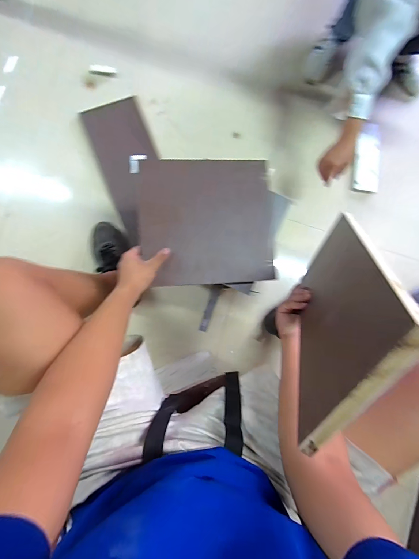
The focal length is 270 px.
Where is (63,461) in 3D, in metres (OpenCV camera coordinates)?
(-0.150, 0.187, 0.282)

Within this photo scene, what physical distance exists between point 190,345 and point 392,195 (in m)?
1.057

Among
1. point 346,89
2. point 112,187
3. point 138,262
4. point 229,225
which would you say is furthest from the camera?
point 112,187

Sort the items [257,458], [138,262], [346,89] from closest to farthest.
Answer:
1. [257,458]
2. [138,262]
3. [346,89]

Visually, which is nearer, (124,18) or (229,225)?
(229,225)

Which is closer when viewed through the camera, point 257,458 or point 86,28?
point 257,458

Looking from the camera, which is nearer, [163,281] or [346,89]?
[163,281]

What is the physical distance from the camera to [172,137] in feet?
3.125

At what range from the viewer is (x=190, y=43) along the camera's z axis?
3.872 feet

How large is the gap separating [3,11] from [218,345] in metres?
1.380

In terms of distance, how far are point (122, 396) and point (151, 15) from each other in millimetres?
1424

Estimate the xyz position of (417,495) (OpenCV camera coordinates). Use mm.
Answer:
(731, 760, 964)

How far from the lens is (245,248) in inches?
24.50

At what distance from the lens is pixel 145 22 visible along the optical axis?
111.0 cm

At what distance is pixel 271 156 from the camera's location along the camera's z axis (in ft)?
3.089

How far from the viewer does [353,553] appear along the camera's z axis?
253 mm

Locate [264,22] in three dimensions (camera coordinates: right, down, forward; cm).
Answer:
(22.5, -105.6, 112.8)

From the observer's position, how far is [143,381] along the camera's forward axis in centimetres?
49.8

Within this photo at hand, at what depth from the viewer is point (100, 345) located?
1.335 ft

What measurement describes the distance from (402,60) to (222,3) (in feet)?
2.412

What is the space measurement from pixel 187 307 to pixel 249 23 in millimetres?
1201

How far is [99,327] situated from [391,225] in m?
1.268

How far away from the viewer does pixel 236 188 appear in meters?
0.647
